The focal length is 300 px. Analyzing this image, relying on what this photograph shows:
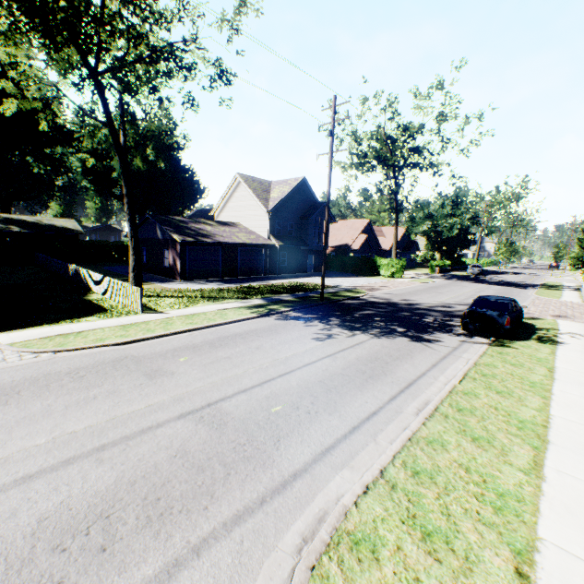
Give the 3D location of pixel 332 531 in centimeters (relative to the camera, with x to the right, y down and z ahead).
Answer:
(51, 301, 370)

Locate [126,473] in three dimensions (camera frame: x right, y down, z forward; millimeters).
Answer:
(-2556, 2809, 4575)

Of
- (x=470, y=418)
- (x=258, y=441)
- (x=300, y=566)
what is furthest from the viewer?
(x=470, y=418)

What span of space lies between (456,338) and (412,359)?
3.96 meters

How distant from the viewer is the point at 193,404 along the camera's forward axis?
6.59m

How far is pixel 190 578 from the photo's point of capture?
126 inches

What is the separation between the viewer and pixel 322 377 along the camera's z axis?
26.9 feet

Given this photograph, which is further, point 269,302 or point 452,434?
point 269,302

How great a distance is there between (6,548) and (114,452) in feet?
5.37

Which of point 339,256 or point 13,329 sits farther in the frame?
point 339,256

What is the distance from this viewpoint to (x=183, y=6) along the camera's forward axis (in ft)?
45.1

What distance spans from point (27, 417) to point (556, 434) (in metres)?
10.6

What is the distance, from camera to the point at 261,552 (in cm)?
351

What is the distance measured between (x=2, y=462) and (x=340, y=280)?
29032 mm

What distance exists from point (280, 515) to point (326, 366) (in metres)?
5.15

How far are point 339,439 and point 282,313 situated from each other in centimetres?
1021

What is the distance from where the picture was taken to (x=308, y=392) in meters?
7.36

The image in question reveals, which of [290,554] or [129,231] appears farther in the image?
[129,231]

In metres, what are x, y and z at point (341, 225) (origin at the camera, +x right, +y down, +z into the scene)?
(8.21, -11.00, 48.73)

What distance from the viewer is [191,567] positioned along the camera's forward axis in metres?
3.30

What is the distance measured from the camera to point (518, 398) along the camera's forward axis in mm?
7341

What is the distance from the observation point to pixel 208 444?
210 inches

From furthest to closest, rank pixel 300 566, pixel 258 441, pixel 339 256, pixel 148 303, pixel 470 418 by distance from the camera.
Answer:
pixel 339 256, pixel 148 303, pixel 470 418, pixel 258 441, pixel 300 566
